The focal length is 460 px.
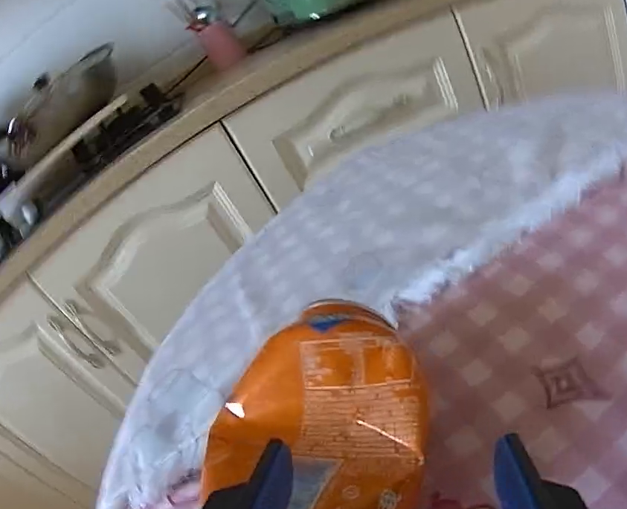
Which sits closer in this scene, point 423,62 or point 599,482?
point 599,482

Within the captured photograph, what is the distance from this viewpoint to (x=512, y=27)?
2.240 feet

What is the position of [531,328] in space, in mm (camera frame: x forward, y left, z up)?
(188, -98, -32)

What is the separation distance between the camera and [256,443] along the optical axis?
0.163 metres

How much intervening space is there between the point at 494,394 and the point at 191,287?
659 millimetres

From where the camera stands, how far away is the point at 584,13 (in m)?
0.686

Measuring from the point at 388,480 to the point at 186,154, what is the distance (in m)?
0.623

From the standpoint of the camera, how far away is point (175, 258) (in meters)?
0.736

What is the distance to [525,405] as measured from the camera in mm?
162

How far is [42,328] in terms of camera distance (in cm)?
71.5

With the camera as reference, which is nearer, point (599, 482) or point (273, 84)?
point (599, 482)

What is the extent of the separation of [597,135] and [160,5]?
3.609 feet

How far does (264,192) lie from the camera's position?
2.388 feet

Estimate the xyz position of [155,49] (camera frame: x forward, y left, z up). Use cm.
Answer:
(105.6, 42.2, 53.9)

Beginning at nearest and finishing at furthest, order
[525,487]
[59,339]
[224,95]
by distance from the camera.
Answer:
[525,487] → [224,95] → [59,339]

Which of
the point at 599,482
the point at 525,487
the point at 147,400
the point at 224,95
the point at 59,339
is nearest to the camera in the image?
the point at 525,487

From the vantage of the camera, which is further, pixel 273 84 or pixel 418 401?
pixel 273 84

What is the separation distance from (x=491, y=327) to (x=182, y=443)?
0.181 metres

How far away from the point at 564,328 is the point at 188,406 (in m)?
0.215

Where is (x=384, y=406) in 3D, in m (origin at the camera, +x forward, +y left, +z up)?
(0.148, -0.024, -0.051)

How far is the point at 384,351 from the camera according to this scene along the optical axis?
6.32 inches

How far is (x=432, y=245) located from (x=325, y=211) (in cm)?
11.8

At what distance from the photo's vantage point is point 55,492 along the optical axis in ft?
2.904
